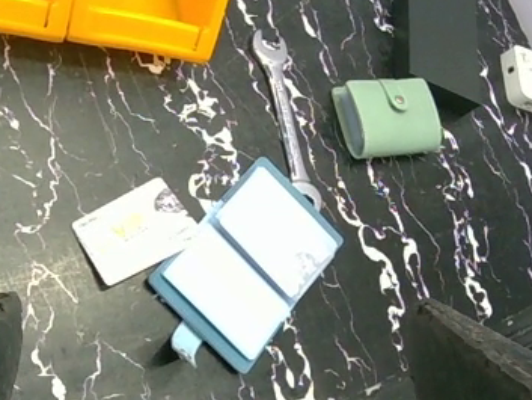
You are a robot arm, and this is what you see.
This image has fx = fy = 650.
**Question:** If the fingers spread to 3.4 cm, is the white credit card @ <137, 231> narrow enough for them? Reply YES or NO.
**Answer:** NO

**Question:** As seen in the frame, should the chrome open-ended wrench @ <272, 52> be carried up or down to reach the white credit card @ <137, 231>?
**Answer:** Down

**Question:** Direction check: does moving the white credit card @ <137, 231> to the chrome open-ended wrench @ <272, 52> mean going left or right in the image?
**Answer:** Right

